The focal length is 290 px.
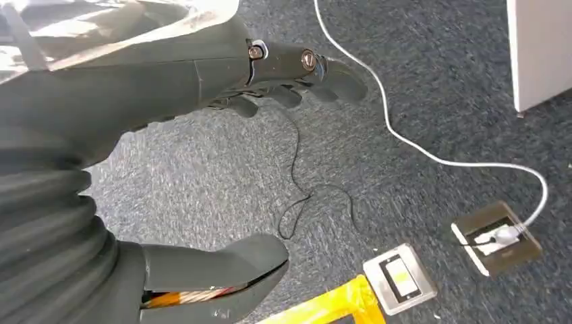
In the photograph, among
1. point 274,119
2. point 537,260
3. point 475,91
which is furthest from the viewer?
point 274,119

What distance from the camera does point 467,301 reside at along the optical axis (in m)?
0.59

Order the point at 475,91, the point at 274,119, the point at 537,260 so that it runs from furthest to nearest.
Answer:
the point at 274,119
the point at 475,91
the point at 537,260

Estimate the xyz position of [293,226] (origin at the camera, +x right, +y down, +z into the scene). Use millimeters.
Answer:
(7, 174, 808)

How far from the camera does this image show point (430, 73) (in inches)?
31.89

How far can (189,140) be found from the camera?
3.611 feet

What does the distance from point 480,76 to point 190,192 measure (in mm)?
945

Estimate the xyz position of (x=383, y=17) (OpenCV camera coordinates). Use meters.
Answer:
(0.305, -0.483, 0.949)

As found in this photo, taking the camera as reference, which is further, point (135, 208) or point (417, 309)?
point (135, 208)

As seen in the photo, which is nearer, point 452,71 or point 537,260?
point 537,260

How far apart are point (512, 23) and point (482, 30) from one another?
1.466ft

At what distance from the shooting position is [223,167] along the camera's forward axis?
988 millimetres

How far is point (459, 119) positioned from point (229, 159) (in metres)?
0.70

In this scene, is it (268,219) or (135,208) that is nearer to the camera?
(268,219)

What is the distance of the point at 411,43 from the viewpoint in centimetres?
87.2

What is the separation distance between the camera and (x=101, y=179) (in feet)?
3.96

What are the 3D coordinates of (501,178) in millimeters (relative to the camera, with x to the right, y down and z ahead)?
(476, 33, 648)

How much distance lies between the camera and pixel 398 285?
0.65 metres

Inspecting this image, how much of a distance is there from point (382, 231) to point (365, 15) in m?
0.72

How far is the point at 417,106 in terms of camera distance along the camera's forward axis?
2.586 feet

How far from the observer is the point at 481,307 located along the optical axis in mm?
579

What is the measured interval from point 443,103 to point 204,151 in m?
0.78

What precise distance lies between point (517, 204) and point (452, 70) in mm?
388
